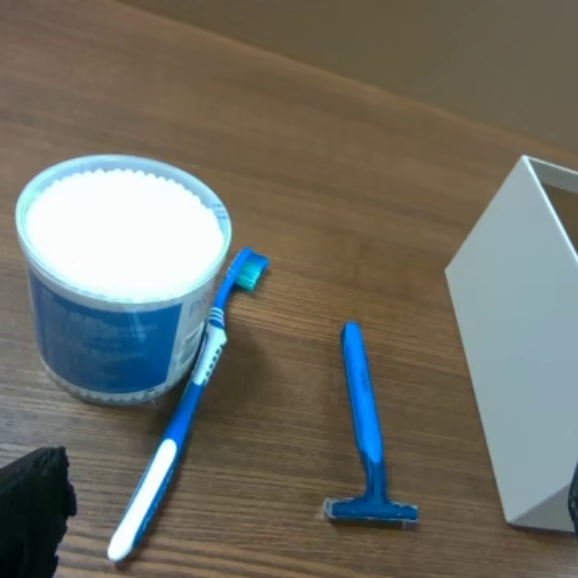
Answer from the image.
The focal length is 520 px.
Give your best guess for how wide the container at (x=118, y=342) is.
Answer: 6.5 centimeters wide.
